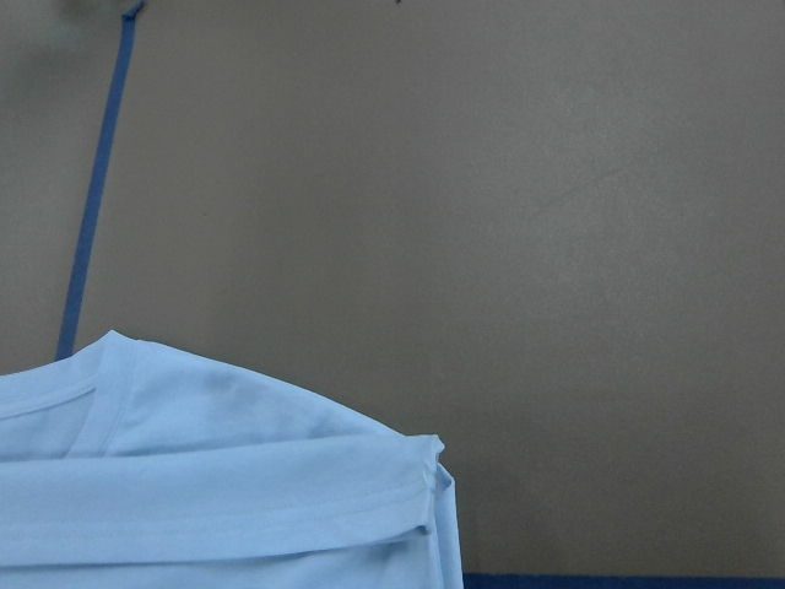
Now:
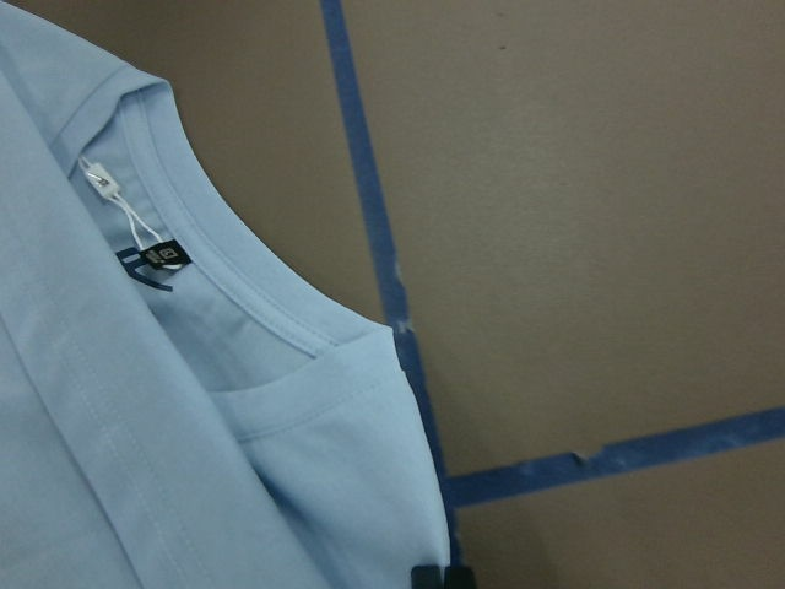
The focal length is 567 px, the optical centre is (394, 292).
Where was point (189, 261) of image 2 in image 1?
out of view
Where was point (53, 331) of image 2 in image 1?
out of view
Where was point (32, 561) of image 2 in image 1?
out of view
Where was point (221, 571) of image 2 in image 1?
out of view
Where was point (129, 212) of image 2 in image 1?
out of view
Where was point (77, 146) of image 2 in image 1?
out of view
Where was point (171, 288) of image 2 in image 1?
out of view
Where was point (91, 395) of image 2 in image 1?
out of view
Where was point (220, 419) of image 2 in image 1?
out of view
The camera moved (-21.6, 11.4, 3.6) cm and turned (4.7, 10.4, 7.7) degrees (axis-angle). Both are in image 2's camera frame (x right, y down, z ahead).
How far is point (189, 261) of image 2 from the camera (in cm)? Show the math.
Same point in image 1: out of view, so can't triangulate
Depth by eye ≈ 22.8 cm
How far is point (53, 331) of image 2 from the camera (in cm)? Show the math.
Same point in image 1: out of view, so can't triangulate
Depth by eye ≈ 20.7 cm
